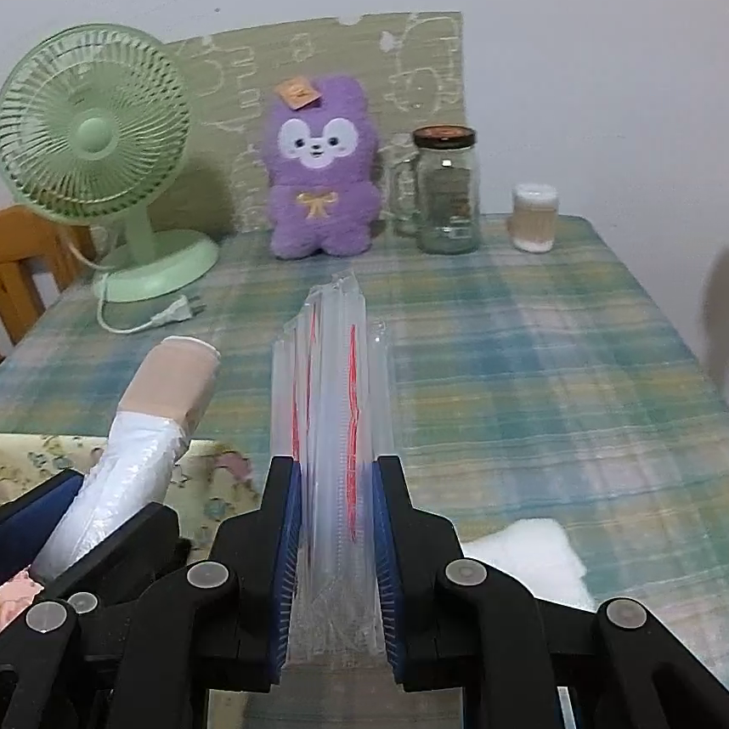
hey, quick one: which side does the white cloth at pixel 532,551 need to scoot toward to be centred horizontally in the picture?
left
To bring the purple plush over to the white cloth at pixel 532,551, does the robot need to move it down or up in the image?
down
The purple plush is the target. Does the white cloth at pixel 532,551 need to go farther from the camera or closer to it to reach it? Answer with one word.
farther
Does the purple plush stay within the width that fits between gripper fingers opened to 7.6cm? Yes or no?
no
